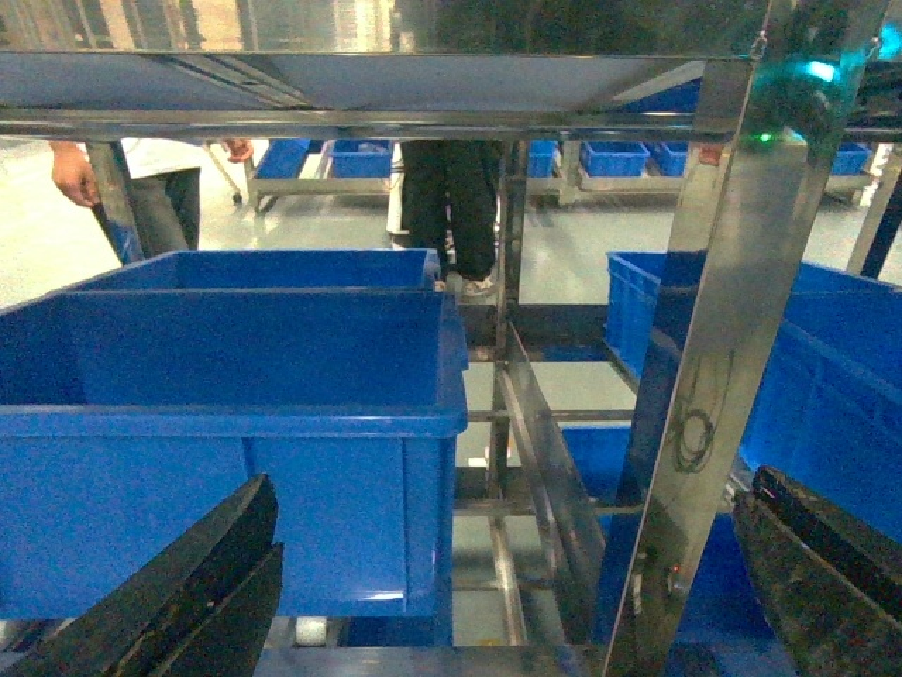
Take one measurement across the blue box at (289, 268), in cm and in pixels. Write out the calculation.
True span ≈ 47.5 cm
Opposite edges: (113, 270), (438, 268)
Apparent span = sqrt((438 - 113)^2 + (270 - 268)^2) = 325 px
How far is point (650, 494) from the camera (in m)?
0.276
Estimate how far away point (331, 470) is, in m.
0.373
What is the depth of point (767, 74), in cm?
17.9
